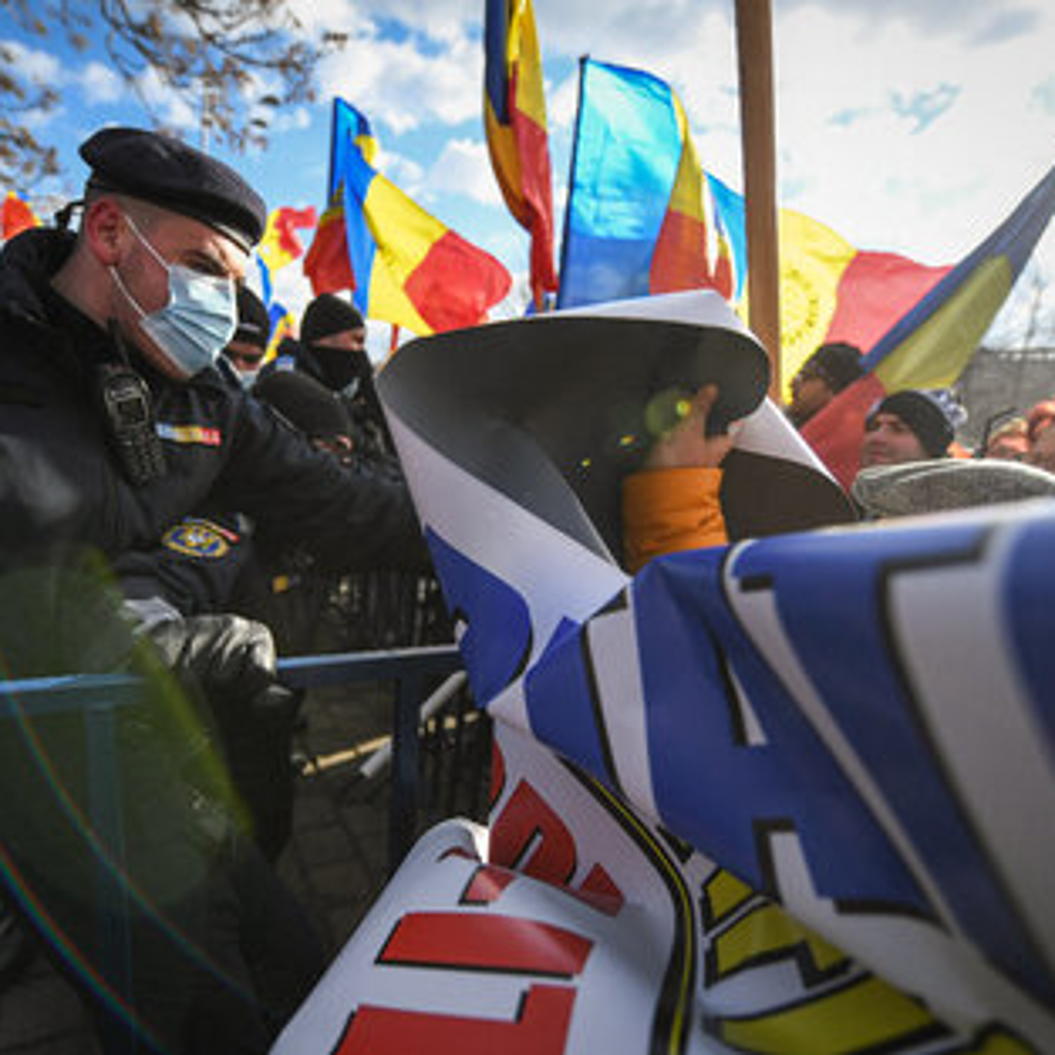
Which one is farther, camera-wise: the knit hat near column 952, row 487 or the surface at column 780, row 793? Answer: the knit hat near column 952, row 487
The surface at column 931, row 615 or the romanian flag near column 942, row 321, which one's closer? Answer: the surface at column 931, row 615
Has the black glove near column 220, row 655 got more than 40 inches of space between it and the camera? Answer yes or no. Answer: no
Quick one: the surface at column 935, row 682 or the surface at column 473, row 365, which is farther out from the camera? Answer: the surface at column 473, row 365
how far between the knit hat near column 952, row 487 and the black glove near column 220, row 655 Answer: 25.8 inches
If I drew a straight line from the surface at column 931, row 615 to the romanian flag near column 942, row 321, how long would it be? Answer: 70.4 inches
